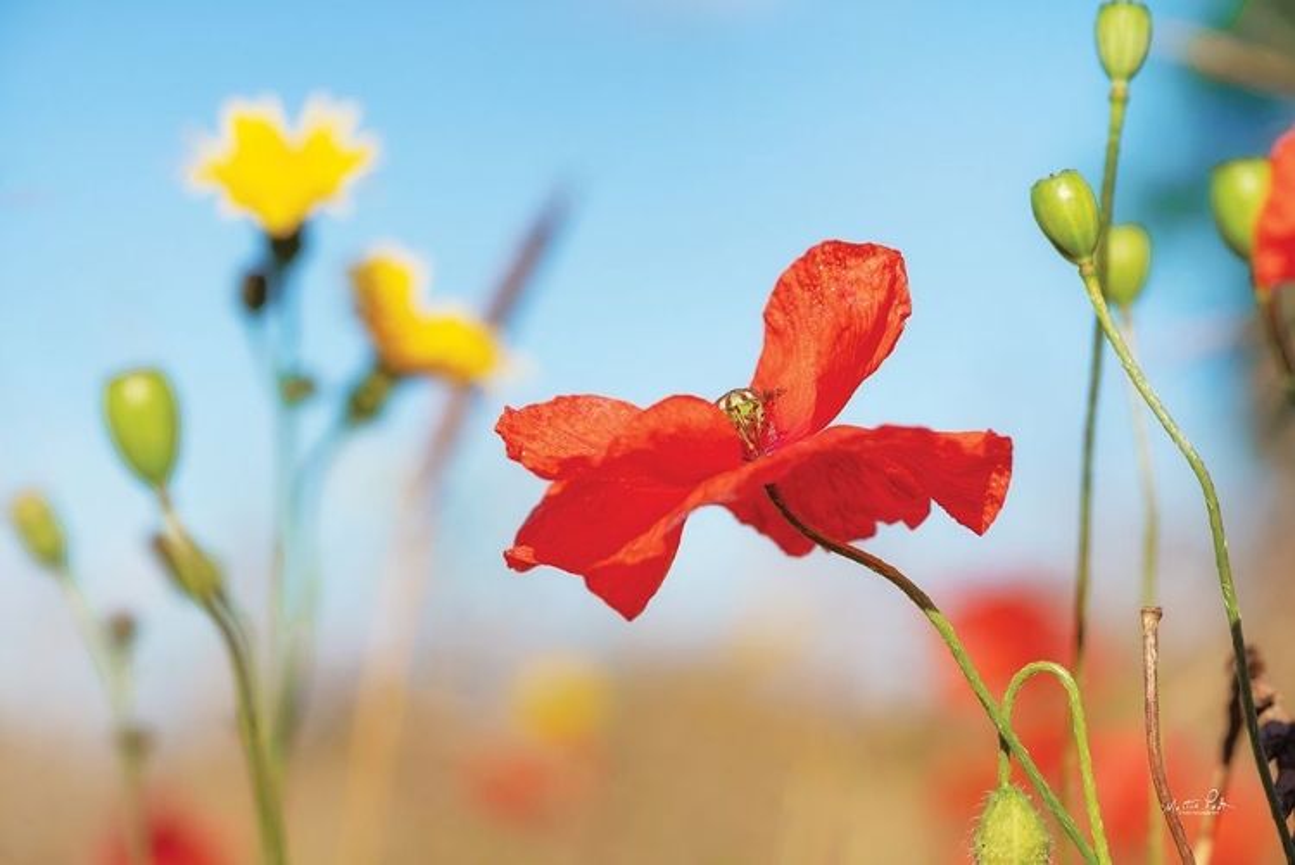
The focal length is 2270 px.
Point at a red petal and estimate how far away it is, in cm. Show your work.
Position in the image: (895, 479)
Edge pixels: (779, 486), (1010, 472)
Span in pixels = sqrt((1010 - 779)**2 + (486 - 472)**2) = 231 px
True span ~ 2.9 cm
Distance from the camera = focal length * true span / span in pixels = 2270 * 2.9 / 231 = 28.5 cm
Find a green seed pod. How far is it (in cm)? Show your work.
Position in the image: (144, 423)
Edge pixels: (132, 370), (159, 487)
Span in pixels = sqrt((159 - 132)**2 + (487 - 370)**2) = 120 px
True span ~ 1.9 cm
Distance from the camera = focal length * true span / span in pixels = 2270 * 1.9 / 120 = 35.9 cm
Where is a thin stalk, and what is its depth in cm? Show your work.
Position in the image: (1092, 413)
Edge pixels: (1066, 801), (1118, 82)
Span in pixels = sqrt((1118 - 1066)**2 + (801 - 82)**2) = 721 px
True span ~ 9.4 cm
Distance from the camera = focal length * true span / span in pixels = 2270 * 9.4 / 721 = 29.6 cm
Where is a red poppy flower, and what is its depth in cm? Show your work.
Position in the image: (751, 442)
Edge pixels: (506, 553), (1007, 439)
Span in pixels = sqrt((1007 - 506)**2 + (553 - 439)**2) = 514 px
True span ~ 6.4 cm
Distance from the camera = focal length * true span / span in pixels = 2270 * 6.4 / 514 = 28.3 cm
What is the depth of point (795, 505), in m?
0.305
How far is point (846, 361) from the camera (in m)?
0.285
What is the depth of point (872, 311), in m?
0.281
